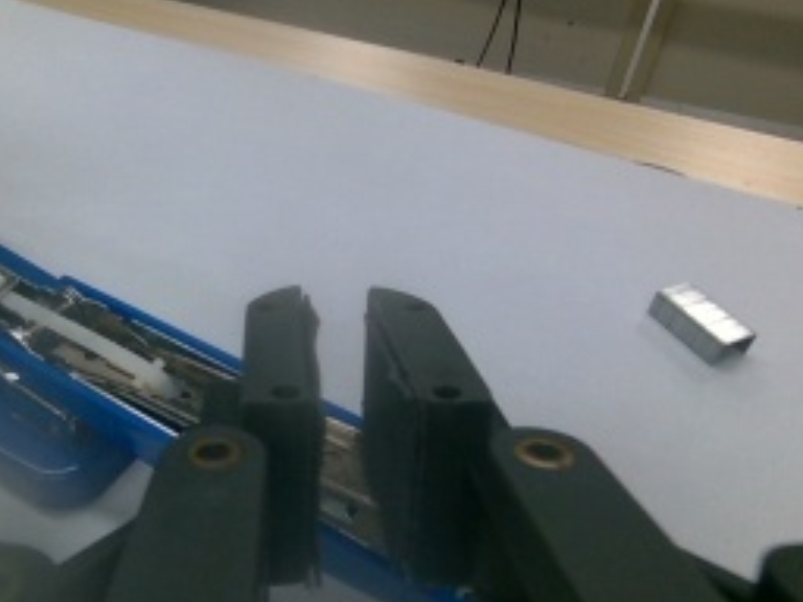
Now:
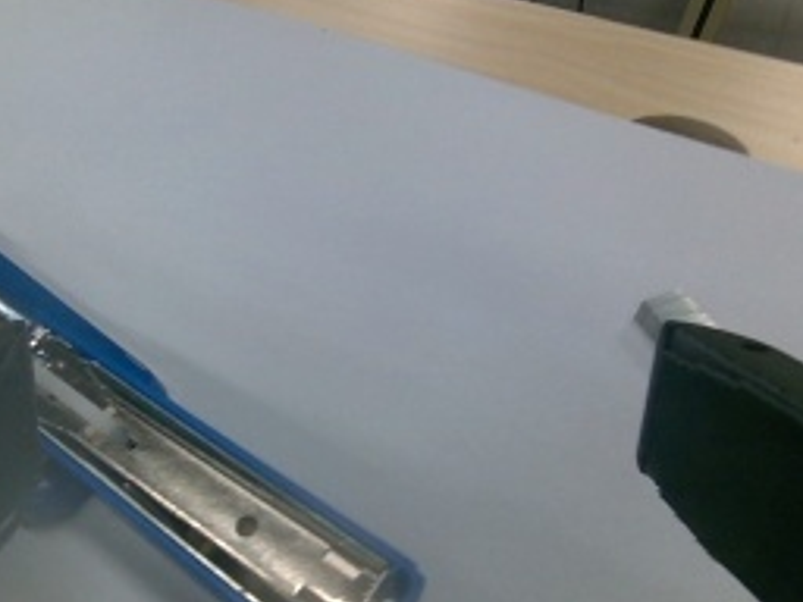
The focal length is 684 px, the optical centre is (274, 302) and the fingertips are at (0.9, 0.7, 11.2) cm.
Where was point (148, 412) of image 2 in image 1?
[202, 362]
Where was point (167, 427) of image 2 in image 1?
[226, 376]
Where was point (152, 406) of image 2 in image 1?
[204, 357]
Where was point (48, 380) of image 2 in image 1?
[87, 338]
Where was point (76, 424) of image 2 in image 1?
[122, 378]
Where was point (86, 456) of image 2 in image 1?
[138, 406]
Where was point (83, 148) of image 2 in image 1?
[80, 163]
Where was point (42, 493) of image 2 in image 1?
[69, 475]
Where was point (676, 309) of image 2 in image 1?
[686, 299]
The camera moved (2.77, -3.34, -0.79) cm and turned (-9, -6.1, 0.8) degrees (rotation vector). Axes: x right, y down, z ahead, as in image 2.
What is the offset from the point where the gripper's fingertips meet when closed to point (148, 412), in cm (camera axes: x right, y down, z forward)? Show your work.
Same point in image 1: (202, 362)
Lens distortion: small
With the camera's turn undone = (202, 362) rotated by (9, 6.1, -0.8) degrees = (275, 255)
Parallax in y = 255 − 412 = -157 px
Pixels from centre = 255 − 302 = -47 px
Depth = (focal length × move down − pixels from centre × move ahead) / parallax = (684 × (-3.34) − (-47) × (-0.79)) / (-157) = (-2284.56 − 37.13) / (-157) = -2321.69 / (-157) = 14.8 cm
Right of the camera = (x − centre x) × depth / focal length = (148 − 274) × 14.8 / 684 = -2.7 cm
Down from the camera = (y − centre y) × depth / focal length = (412 − 302) × 14.8 / 684 = 2.4 cm
Offset = (right, down, depth) − fingertips = (-2.7, 2.4, 14.8) − (0.9, 0.7, 11.2) = (-3.6, 1.7, 3.6) cm
Would the fingertips close on that exact spot? no
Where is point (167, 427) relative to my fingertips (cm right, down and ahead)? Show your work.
Same point in image 1: (226, 376)
Lens distortion: small
With the camera's turn undone = (226, 376) rotated by (9, 6.1, -0.8) degrees = (299, 268)
Parallax in y = 268 − 427 = -159 px
Pixels from centre = 268 − 302 = -34 px
Depth = (focal length × move down − pixels from centre × move ahead) / parallax = (684 × (-3.34) − (-34) × (-0.79)) / (-159) = (-2284.56 − 26.86) / (-159) = -2311.42 / (-159) = 14.5 cm
Right of the camera = (x − centre x) × depth / focal length = (167 − 274) × 14.5 / 684 = -2.3 cm
Down from the camera = (y − centre y) × depth / focal length = (427 − 302) × 14.5 / 684 = 2.6 cm
Offset = (right, down, depth) − fingertips = (-2.3, 2.6, 14.5) − (0.9, 0.7, 11.2) = (-3.2, 1.9, 3.3) cm
Would the fingertips close on that exact spot? no
